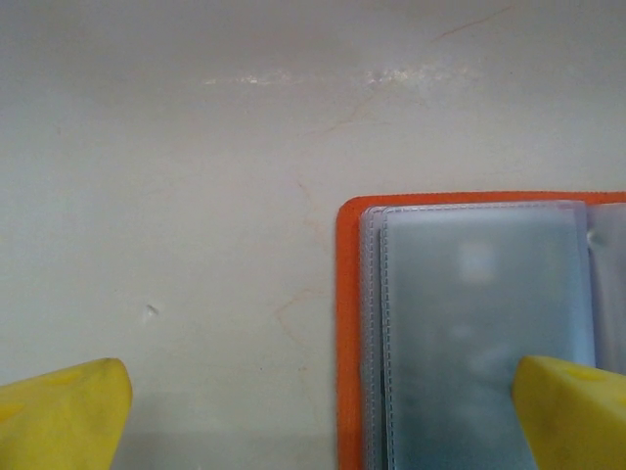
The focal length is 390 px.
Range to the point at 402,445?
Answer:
Roughly 10.9 cm.
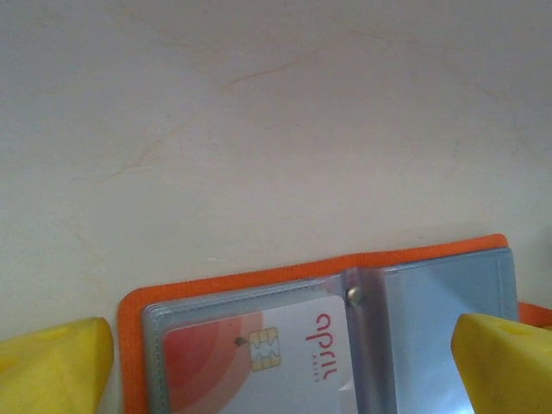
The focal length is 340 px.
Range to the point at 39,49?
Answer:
Roughly 9.1 cm.
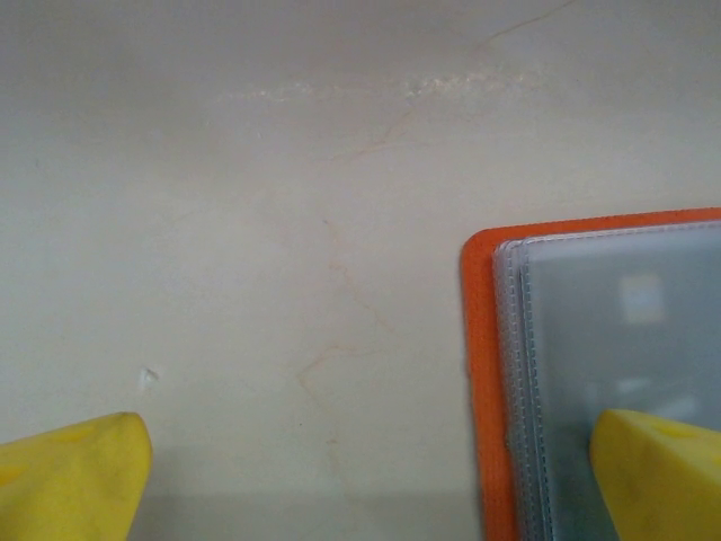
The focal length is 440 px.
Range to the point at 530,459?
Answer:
Roughly 10.4 cm.
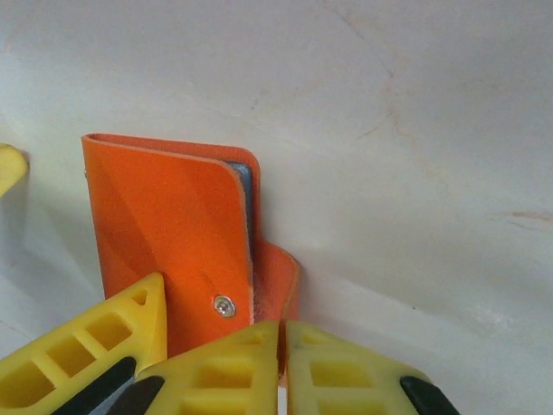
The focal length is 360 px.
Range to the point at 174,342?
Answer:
Roughly 13.6 cm.
